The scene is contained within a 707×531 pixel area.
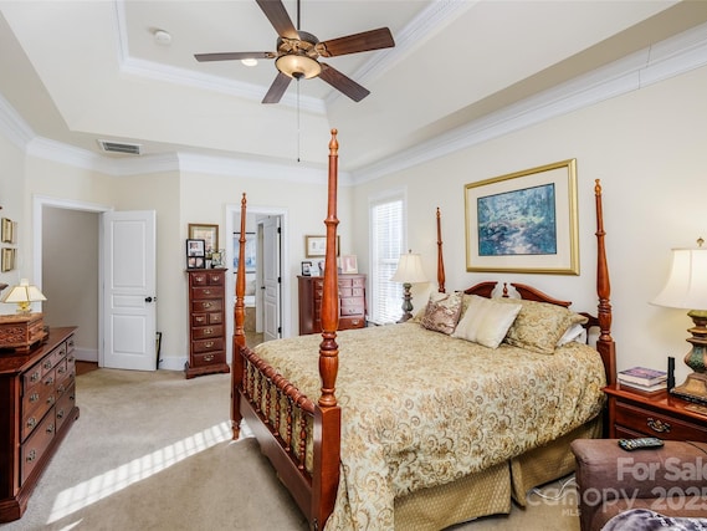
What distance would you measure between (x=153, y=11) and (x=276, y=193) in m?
2.70

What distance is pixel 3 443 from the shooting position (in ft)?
6.64

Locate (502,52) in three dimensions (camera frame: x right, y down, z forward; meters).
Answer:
(1.10, -1.57, 2.68)

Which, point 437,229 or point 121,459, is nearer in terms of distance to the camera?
point 121,459

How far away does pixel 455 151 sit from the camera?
391 centimetres

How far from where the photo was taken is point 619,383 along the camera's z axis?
230cm

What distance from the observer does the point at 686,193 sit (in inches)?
90.2

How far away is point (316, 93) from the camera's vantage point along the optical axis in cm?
422

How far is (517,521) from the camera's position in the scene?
2023mm

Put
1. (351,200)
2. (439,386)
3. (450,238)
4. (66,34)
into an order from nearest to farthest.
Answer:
1. (439,386)
2. (66,34)
3. (450,238)
4. (351,200)

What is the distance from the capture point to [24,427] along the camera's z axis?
2.14 metres

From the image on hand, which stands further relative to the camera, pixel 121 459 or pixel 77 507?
pixel 121 459

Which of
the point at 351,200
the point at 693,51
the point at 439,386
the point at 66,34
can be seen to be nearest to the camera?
the point at 439,386

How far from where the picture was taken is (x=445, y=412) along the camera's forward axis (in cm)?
182

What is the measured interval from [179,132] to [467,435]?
427 centimetres

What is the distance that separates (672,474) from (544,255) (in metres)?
1.87

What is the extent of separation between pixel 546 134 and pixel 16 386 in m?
4.13

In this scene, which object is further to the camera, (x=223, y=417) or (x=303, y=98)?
(x=303, y=98)

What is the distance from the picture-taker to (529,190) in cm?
317

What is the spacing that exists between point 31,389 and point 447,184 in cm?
393

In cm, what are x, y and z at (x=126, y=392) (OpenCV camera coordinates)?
(-249, 138, 391)

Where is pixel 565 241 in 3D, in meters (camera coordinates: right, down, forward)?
(1.71, -0.19, 2.93)

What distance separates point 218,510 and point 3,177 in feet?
11.8
